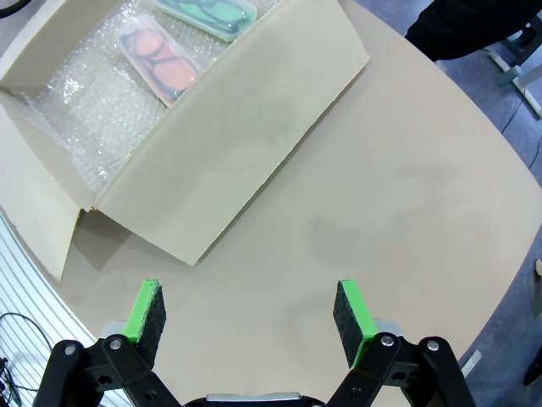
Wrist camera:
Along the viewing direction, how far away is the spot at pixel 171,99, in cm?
Roughly 35.0 centimetres.
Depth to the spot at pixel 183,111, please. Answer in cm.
Looks like 26.2 centimetres.
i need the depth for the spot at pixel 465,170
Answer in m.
About 0.355 metres.
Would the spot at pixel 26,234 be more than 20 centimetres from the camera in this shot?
Yes
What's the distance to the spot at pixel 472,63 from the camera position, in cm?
127.7 centimetres.
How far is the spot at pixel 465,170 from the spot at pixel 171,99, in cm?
It's about 39.6 centimetres.
